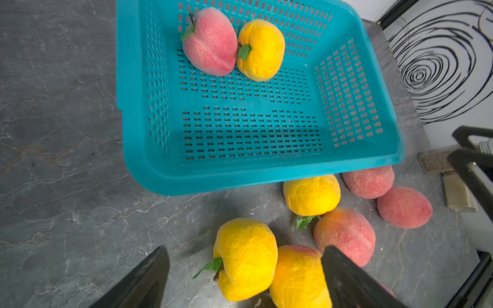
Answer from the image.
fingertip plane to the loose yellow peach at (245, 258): 1.7 inches
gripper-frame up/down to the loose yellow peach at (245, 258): down 2.6 inches
